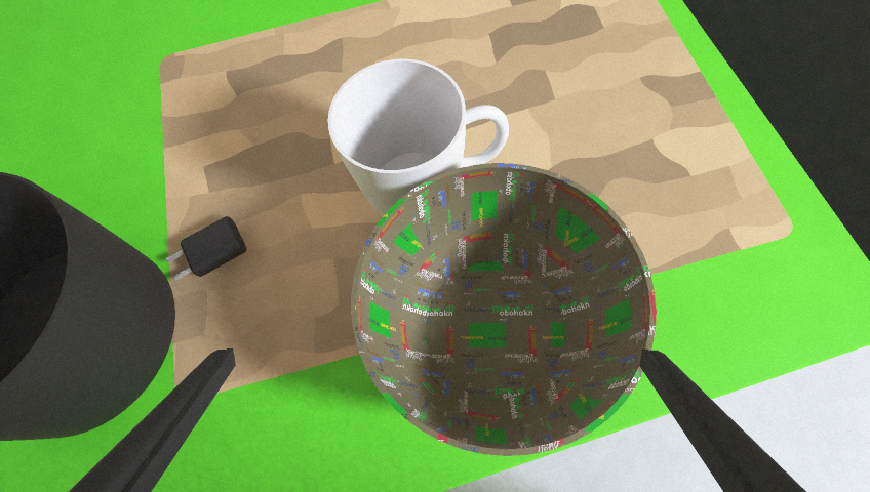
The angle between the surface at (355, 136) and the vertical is 5 degrees.
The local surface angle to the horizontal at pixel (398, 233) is 79 degrees.
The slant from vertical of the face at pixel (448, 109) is 3 degrees.
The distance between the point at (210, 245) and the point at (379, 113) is 180 mm.
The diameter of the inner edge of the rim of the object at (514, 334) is 175 mm.
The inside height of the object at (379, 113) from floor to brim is 105 mm.
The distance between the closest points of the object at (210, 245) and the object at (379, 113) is 113 mm.
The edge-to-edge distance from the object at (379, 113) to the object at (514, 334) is 5 mm.
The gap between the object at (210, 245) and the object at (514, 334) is 143 mm.
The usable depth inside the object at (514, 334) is 90 mm.
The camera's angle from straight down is 23 degrees.
